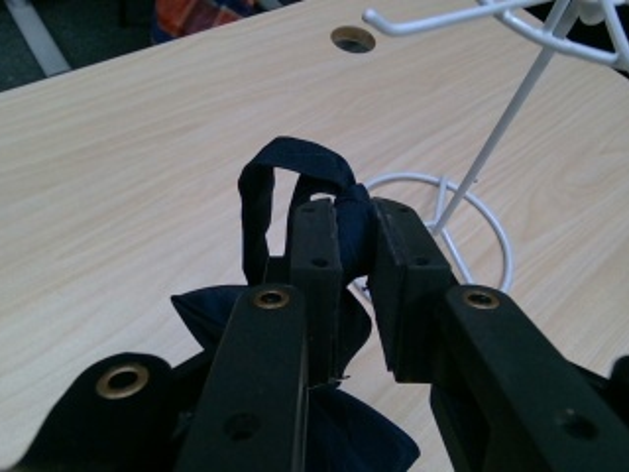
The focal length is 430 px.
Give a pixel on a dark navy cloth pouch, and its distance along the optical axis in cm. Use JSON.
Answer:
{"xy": [356, 229], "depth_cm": 11.0}

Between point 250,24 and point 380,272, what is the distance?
1.414 feet

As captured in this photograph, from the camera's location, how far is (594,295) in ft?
1.06

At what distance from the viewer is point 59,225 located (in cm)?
30.0

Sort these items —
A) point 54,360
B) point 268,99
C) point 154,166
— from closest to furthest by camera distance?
point 54,360 → point 154,166 → point 268,99

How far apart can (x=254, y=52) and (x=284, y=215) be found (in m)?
0.20

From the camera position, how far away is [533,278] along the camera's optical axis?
32.5 cm

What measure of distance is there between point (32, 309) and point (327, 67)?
32.9cm

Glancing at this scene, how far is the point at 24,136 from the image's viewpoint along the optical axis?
33.7 cm

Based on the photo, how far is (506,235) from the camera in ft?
1.12

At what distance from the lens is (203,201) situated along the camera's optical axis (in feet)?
1.07

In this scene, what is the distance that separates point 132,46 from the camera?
1.31m

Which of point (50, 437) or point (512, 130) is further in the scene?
point (512, 130)

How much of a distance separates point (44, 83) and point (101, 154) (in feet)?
0.33

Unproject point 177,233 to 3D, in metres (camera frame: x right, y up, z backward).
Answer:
(-0.098, 0.002, -0.308)

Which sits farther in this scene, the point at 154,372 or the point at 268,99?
the point at 268,99

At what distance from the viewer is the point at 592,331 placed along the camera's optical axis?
307mm

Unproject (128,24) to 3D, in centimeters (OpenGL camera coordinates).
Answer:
(-59.1, 67.3, -136.2)
